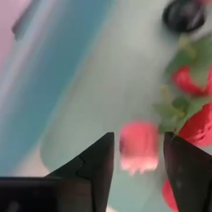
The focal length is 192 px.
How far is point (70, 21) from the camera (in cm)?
13.9
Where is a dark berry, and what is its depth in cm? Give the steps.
Pixel: (184, 14)
Edges: (162, 17), (205, 17)
Size in the image = 205 − 162 = 43 px
Actual size ≈ 2.7 cm
Depth = focal length × actual size ÷ size in the image = 192 × 2.7 ÷ 43 = 12.1 cm
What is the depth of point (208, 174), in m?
0.061
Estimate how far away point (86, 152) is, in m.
0.078
